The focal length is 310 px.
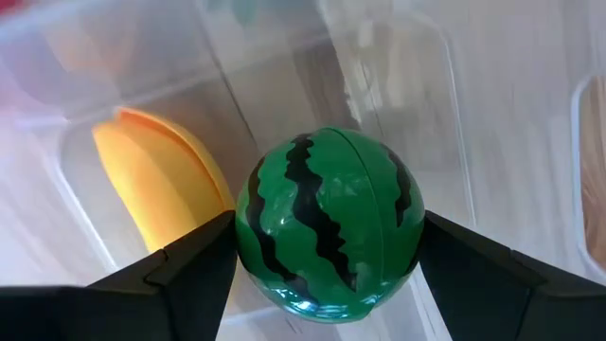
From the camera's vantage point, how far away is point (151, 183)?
0.105 meters

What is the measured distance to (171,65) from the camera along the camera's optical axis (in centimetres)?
12.1

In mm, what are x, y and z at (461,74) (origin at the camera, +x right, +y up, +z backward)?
(64, 41, -125)

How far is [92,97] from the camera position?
0.123 metres

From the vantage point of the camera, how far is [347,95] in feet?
0.416

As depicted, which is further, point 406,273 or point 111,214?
point 111,214

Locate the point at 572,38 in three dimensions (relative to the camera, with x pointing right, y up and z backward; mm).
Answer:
(107, 54, -122)

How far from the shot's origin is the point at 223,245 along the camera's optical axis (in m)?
0.088

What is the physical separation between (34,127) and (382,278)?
149 millimetres

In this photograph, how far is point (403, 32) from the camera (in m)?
0.120

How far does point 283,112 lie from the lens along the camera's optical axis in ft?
0.420

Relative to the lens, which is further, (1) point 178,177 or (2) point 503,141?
(2) point 503,141

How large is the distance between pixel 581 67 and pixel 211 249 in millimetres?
160

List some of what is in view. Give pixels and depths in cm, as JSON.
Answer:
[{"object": "banana", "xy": [155, 185], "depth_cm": 10.5}, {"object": "watermelon", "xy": [329, 224], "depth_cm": 7.9}]

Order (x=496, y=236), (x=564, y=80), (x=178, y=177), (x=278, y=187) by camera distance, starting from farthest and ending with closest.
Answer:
1. (x=496, y=236)
2. (x=564, y=80)
3. (x=178, y=177)
4. (x=278, y=187)

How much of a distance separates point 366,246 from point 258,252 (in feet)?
0.098

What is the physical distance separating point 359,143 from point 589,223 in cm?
14.3

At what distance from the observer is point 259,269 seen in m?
0.086
